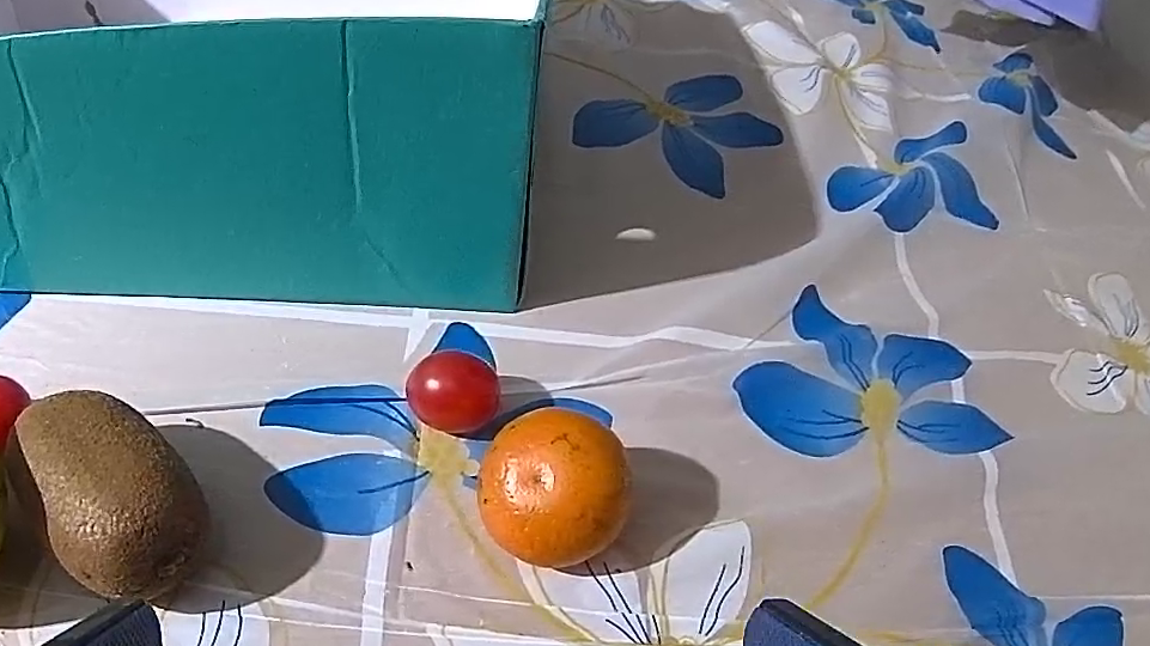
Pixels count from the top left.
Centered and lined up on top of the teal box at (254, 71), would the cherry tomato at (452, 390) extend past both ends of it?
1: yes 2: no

2

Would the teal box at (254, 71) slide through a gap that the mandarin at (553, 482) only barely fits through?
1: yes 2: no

2

